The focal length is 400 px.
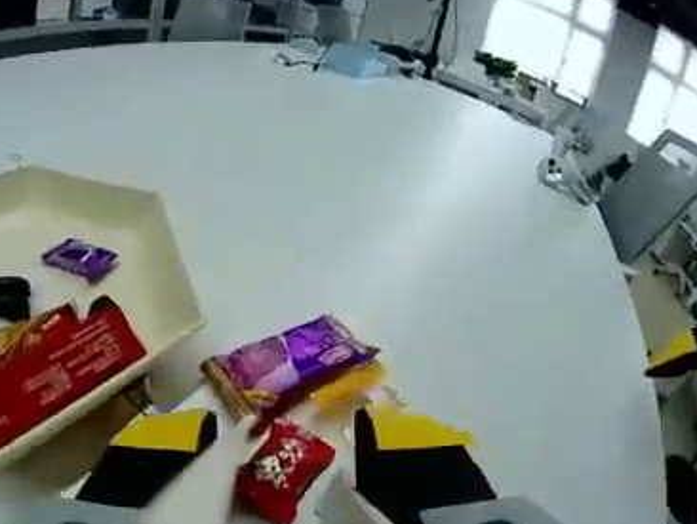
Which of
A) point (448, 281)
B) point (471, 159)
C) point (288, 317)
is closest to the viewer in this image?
point (288, 317)

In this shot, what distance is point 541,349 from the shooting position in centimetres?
27.6

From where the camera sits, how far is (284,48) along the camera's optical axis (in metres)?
1.256

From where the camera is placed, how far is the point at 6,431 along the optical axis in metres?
0.097

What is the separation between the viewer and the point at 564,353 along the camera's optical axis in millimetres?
280

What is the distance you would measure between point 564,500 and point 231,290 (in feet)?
0.767

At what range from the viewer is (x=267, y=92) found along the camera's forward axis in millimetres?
662

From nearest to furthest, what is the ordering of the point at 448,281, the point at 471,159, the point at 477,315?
1. the point at 477,315
2. the point at 448,281
3. the point at 471,159

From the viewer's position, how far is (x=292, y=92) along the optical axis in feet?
2.322

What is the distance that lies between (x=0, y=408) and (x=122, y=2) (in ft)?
9.373

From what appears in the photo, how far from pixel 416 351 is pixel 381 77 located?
119.9cm

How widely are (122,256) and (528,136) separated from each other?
1.243 m

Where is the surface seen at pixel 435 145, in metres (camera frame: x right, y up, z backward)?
(0.152, 0.193, -0.656)

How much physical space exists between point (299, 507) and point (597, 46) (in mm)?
5747

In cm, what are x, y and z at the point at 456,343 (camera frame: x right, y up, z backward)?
(7.1, -5.4, -25.5)

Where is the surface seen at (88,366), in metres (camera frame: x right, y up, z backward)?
(-0.099, -0.043, -0.129)

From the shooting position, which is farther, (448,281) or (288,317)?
(448,281)

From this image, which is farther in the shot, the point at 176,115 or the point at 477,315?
the point at 176,115

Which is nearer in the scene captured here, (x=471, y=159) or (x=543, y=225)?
(x=543, y=225)

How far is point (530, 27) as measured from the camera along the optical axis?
417.5 centimetres

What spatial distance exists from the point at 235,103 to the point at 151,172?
0.286 m

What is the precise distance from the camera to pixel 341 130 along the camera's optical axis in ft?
1.875

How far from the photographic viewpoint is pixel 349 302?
0.258m
